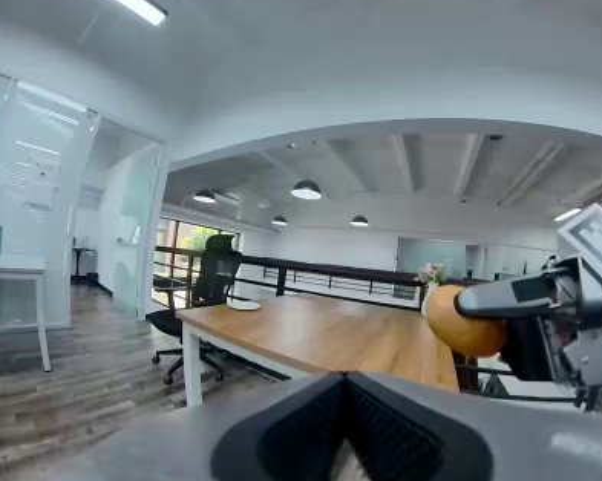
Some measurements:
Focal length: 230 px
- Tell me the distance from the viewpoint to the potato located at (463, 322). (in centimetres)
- 16.4 centimetres
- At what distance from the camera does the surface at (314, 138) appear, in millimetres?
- 2027 millimetres
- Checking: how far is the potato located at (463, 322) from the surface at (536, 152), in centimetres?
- 537.8 centimetres
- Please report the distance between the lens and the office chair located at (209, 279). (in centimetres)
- 202.1 centimetres
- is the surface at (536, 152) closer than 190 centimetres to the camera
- nope
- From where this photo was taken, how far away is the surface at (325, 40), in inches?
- 79.8 inches
